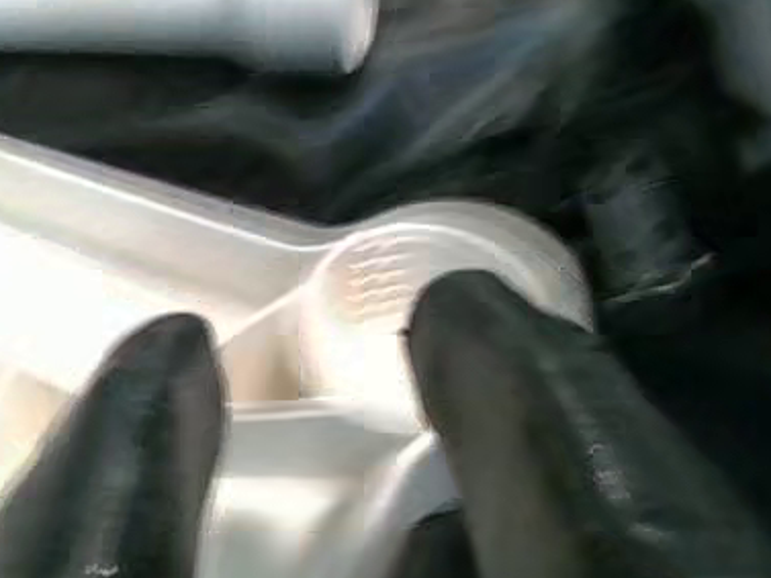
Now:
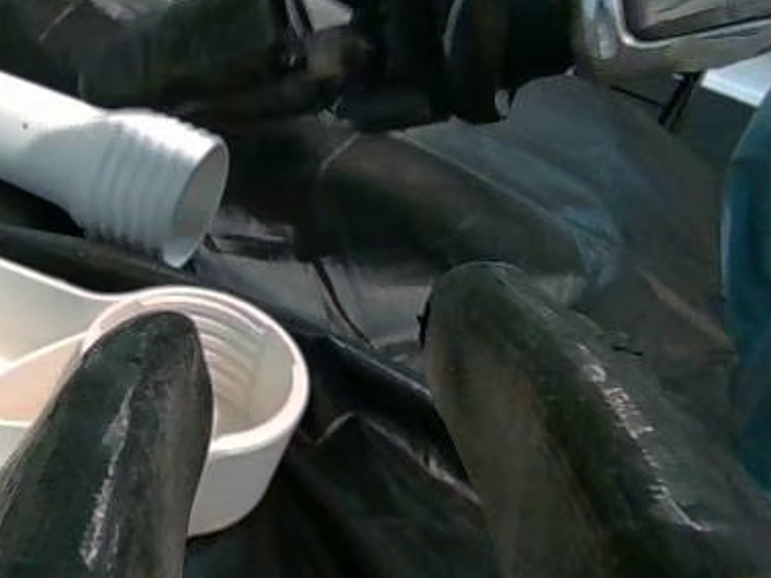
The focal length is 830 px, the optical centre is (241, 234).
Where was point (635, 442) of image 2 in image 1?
on the gripper
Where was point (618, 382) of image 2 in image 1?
on the gripper
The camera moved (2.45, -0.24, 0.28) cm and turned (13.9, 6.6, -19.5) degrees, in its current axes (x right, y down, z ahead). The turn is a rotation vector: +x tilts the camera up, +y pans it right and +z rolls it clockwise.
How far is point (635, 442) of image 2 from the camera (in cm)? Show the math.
In image 1: it moves with the camera, so can't triangulate
Depth ≈ 6.3 cm
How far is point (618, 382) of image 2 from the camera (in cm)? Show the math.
In image 1: it moves with the camera, so can't triangulate
Depth ≈ 7.0 cm
